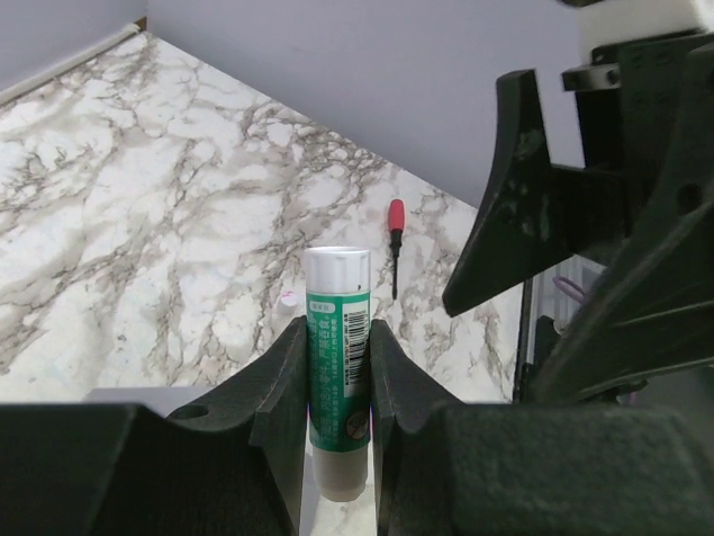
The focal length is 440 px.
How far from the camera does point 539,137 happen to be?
0.210 meters

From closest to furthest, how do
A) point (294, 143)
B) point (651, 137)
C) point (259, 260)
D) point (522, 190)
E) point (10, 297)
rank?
point (651, 137) < point (522, 190) < point (10, 297) < point (259, 260) < point (294, 143)

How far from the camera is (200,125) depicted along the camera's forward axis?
24.64 inches

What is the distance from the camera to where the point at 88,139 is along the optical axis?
543 millimetres

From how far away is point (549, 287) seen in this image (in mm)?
690

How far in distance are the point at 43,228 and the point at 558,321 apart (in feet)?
2.169

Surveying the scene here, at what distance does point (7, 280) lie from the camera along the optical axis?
413mm

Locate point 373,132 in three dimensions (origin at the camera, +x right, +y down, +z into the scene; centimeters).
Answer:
(2.8, -22.7, 74.1)

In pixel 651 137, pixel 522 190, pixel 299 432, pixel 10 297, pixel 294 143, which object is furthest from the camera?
pixel 294 143

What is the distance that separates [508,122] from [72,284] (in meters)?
0.425

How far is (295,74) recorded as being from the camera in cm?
72.0

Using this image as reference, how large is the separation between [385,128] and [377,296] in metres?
0.319

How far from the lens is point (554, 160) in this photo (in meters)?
0.682

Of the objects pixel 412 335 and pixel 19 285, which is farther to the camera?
pixel 412 335

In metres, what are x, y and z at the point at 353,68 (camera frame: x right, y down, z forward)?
(-0.005, -0.308, 0.681)

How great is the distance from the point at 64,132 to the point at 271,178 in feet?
0.831

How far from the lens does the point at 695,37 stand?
0.456ft

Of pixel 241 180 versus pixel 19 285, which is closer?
pixel 19 285

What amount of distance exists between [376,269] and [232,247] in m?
0.185

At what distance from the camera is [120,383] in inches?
15.56

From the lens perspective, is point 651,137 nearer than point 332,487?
No

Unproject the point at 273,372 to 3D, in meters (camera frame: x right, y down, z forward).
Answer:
(-0.018, 0.023, 0.097)

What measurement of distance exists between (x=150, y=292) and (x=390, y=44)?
1.551ft
